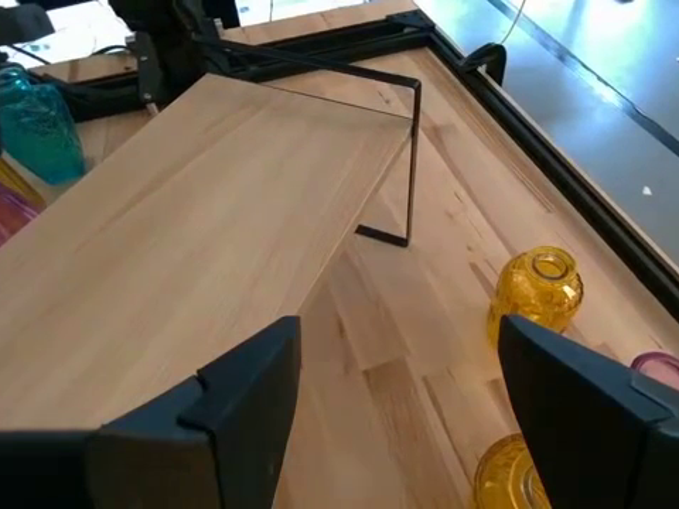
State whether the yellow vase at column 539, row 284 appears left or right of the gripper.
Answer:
Right
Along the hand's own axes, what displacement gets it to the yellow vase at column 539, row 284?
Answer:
Right: 115 millimetres, down: 78 millimetres, forward: 200 millimetres
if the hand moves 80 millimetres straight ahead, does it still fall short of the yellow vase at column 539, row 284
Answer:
Yep
